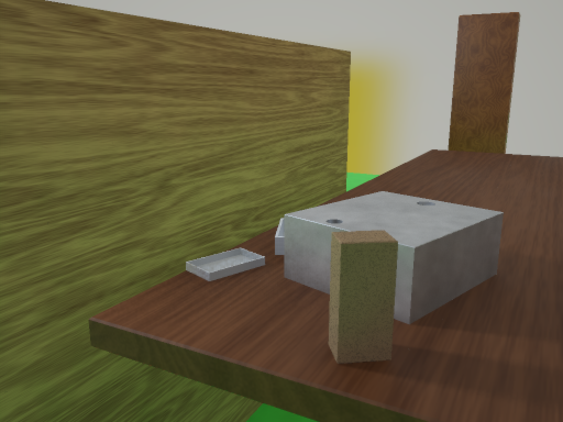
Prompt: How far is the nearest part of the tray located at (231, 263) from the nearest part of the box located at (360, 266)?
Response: Approx. 17.8 cm.

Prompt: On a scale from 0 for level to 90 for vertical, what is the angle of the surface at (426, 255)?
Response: Approx. 90 deg.

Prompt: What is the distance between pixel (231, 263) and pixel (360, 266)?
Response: Approx. 25.7 cm.

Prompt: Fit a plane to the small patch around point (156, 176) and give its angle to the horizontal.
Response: Approx. 90 deg.

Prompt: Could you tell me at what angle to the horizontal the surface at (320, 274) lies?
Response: Approx. 90 deg.

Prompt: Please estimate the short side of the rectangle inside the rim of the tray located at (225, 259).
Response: Approx. 4.4 cm.

